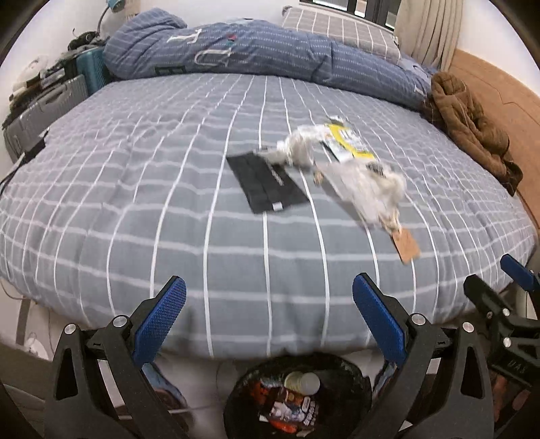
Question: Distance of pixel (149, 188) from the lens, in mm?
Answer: 197 millimetres

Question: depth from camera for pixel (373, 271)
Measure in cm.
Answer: 16.2 centimetres

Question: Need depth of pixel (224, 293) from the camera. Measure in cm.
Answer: 14.9 centimetres

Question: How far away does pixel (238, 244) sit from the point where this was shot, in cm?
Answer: 16.8 centimetres

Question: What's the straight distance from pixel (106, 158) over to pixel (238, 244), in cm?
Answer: 25.0 centimetres

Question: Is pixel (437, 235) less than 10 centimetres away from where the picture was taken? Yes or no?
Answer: no

